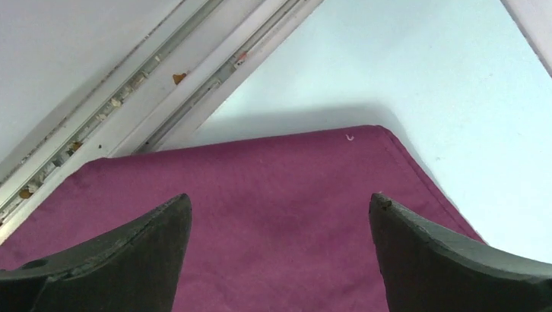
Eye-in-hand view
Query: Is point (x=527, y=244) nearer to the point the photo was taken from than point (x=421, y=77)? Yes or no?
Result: No
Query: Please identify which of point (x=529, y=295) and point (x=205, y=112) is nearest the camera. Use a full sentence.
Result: From the camera's viewpoint, the closer of point (x=529, y=295) and point (x=205, y=112) is point (x=529, y=295).
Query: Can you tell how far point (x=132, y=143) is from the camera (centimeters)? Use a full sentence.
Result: Measured from the camera, point (x=132, y=143) is 20.4 cm away.
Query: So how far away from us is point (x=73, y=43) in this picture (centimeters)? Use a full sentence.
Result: In this image, the depth of point (x=73, y=43) is roughly 20.1 cm.
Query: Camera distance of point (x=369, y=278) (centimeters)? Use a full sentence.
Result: The distance between the lens and point (x=369, y=278) is 21.9 cm.
